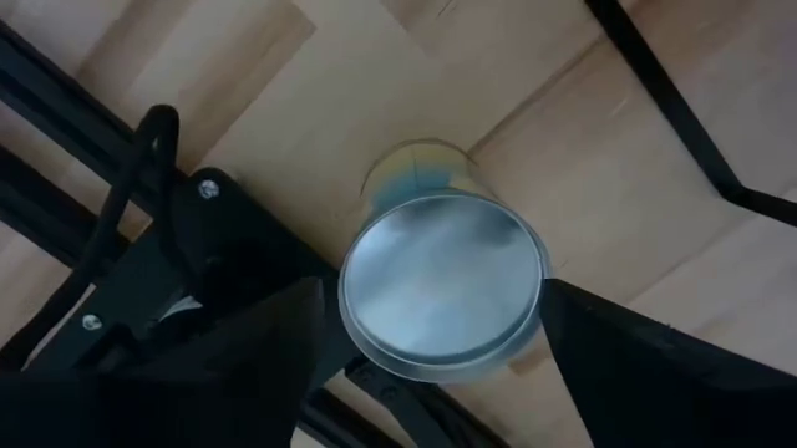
Going 10mm along the direction the fingers point: short of the can @ column 443, row 273 still?
A: No B: Yes
B: Yes

From the jaws, how far left or right is the can @ column 443, row 273?
4mm to the right

